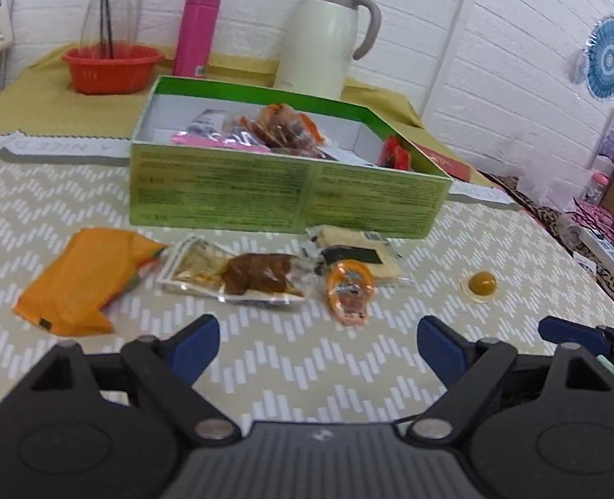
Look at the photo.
Where along the depth axis is the chevron cloth at column 15, row 208, counting from the camera?
Maybe 24.3 centimeters.
